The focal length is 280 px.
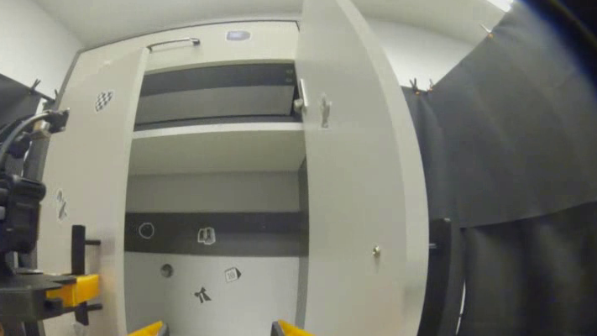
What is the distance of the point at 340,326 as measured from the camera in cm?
19.2

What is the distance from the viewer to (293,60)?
1.580ft

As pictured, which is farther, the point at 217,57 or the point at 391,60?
the point at 391,60

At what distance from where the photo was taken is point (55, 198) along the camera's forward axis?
0.22 meters

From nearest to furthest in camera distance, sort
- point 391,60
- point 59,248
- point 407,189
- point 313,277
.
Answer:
1. point 407,189
2. point 59,248
3. point 313,277
4. point 391,60

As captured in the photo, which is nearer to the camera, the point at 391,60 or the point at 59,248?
the point at 59,248

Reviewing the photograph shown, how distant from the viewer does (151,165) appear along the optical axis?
1.913ft

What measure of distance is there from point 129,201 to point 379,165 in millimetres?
710

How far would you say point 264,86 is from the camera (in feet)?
1.85

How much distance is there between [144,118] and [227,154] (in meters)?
0.32

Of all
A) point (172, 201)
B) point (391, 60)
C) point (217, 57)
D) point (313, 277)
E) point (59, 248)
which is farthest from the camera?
point (391, 60)

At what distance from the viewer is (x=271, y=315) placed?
1.952 feet

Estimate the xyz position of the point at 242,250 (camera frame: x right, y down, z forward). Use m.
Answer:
(-0.139, 0.238, 0.642)

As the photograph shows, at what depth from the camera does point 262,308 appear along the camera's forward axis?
59.9 cm

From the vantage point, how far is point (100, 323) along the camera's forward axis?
0.17m

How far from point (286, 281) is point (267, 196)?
255mm

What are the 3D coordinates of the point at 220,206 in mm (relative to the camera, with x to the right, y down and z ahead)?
(-202, 112, 670)

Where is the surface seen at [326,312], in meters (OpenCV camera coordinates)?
(0.038, 0.165, 0.243)

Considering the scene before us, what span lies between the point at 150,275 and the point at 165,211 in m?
0.21

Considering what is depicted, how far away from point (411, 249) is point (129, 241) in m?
0.73

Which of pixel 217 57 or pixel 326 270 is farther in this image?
pixel 217 57

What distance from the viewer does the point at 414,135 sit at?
14.3cm

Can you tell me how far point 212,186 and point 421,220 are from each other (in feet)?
2.06
